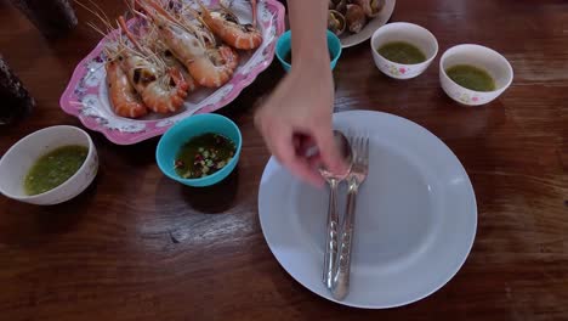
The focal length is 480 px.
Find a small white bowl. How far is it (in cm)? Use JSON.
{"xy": [478, 61], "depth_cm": 64.9}
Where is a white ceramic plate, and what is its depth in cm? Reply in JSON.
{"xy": [387, 215], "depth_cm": 55.5}
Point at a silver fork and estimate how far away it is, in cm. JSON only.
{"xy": [350, 215], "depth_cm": 54.5}
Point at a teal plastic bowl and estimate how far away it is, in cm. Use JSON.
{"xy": [189, 133], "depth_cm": 61.2}
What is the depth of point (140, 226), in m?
0.571
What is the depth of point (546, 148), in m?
0.589
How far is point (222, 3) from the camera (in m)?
0.780
